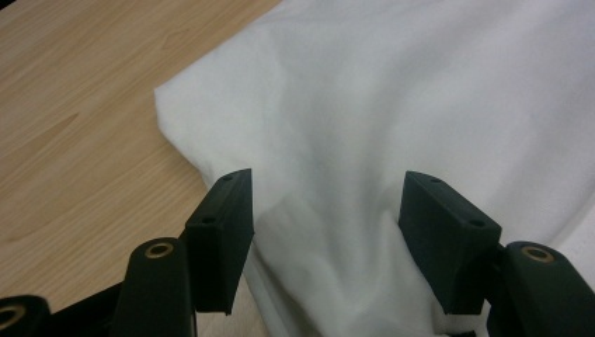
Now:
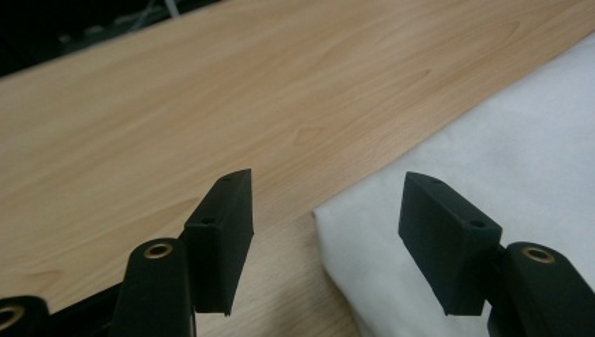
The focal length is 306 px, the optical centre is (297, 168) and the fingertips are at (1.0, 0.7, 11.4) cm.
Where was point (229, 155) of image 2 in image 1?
[106, 72]
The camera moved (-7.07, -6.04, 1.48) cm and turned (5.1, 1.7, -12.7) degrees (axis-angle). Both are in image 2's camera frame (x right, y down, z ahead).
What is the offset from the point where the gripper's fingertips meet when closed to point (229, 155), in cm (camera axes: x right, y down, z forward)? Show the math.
Match in image 1: (106, 72)
Lens distortion: small
Corrected for the turn = (106, 72) rotated by (-5.1, -1.7, 12.7) degrees = (122, 60)
Disparity in x = 122 - 229 = -107 px
Pixels from centre = 122 - 297 = -175 px
Depth = (focal length * move right - pixels from centre * move ahead) / disparity = (306 * (-7.07) - (-175) * 1.48) / (-107) = (-2163.42 - (-259)) / (-107) = -1904.42 / (-107) = 17.8 cm
Right of the camera = (x - centre x) * depth / focal length = (229 - 297) * 17.8 / 306 = -4.0 cm
Down from the camera = (y - centre y) * depth / focal length = (155 - 168) * 17.8 / 306 = -0.8 cm
From the fingertips = (right, down, depth) - fingertips = (-4.0, -0.8, 17.8) - (1.0, 0.7, 11.4) = (-5.0, -1.5, 6.4) cm
If I closed now, would that point be between the fingertips? no
